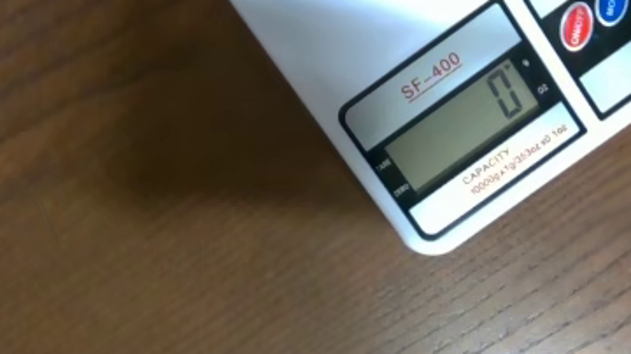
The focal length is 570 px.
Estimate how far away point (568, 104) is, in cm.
19.5
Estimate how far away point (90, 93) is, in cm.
21.4
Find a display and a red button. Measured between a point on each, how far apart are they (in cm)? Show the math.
Display: pixel (493, 106), depth ≈ 19.3 cm
Red button: pixel (577, 21), depth ≈ 19.1 cm
Offset across the image ≈ 4.0 cm
Depth offset = 19.3 − 19.1 = 0.2 cm
Straight-line distance = √(offset across the image² + depth offset²) = √(4.0² + 0.2²) = 4.0 cm
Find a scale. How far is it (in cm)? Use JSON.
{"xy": [477, 35], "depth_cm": 19.0}
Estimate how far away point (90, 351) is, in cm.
21.8
